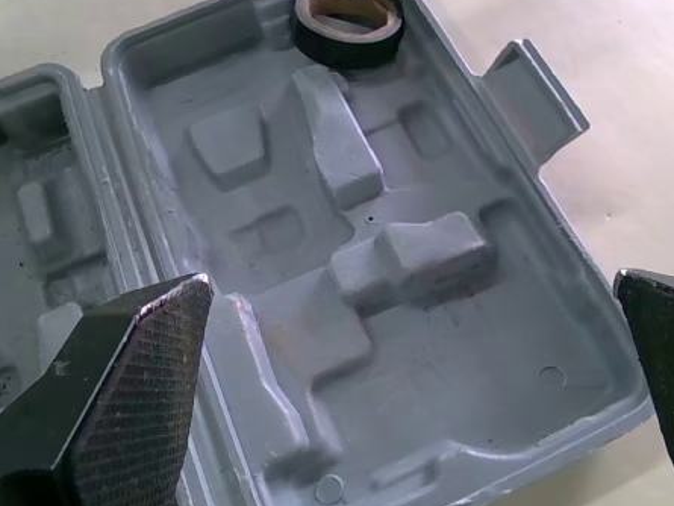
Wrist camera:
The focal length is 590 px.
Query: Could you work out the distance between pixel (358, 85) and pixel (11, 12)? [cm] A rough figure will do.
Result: 16
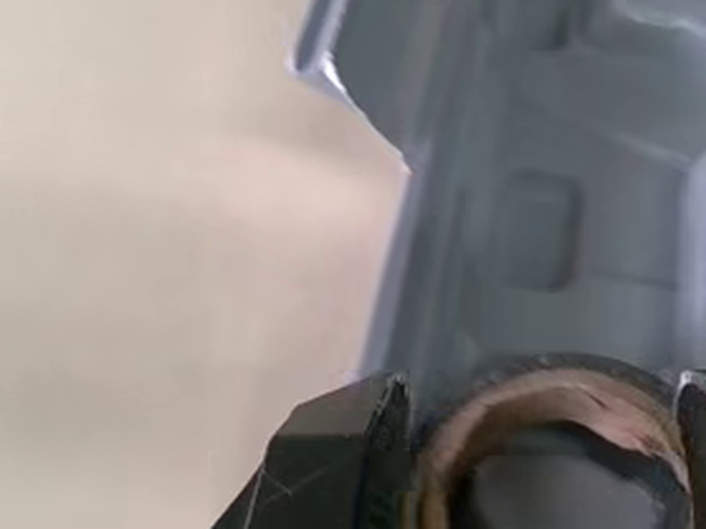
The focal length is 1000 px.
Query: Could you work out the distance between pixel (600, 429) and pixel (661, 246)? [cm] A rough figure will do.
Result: 4
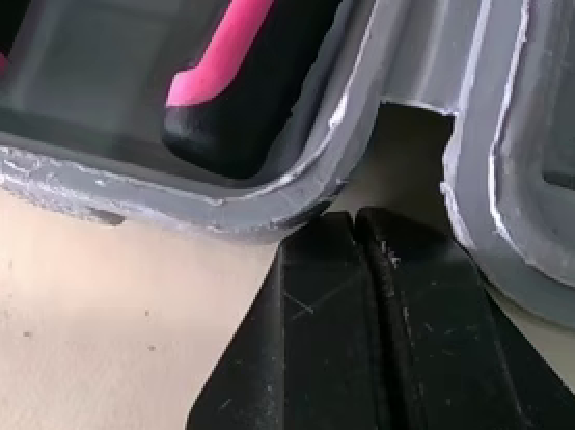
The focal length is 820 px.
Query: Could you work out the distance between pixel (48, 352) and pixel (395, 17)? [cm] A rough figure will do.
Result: 6
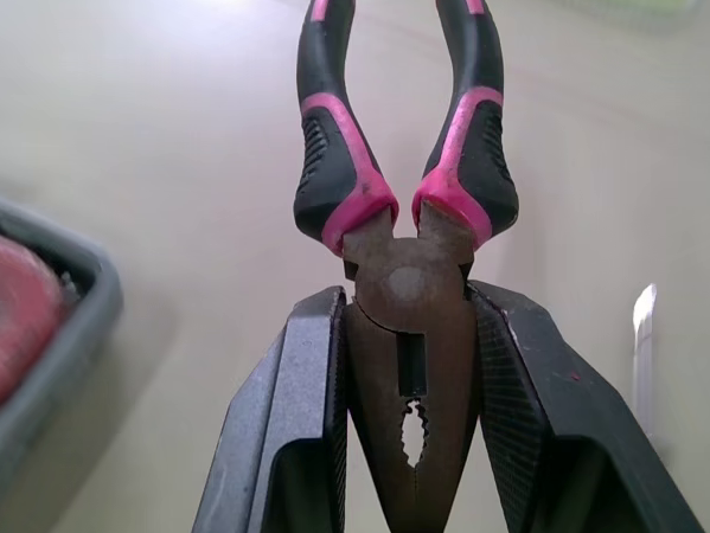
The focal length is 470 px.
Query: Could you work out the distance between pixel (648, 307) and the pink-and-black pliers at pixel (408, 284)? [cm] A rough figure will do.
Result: 16
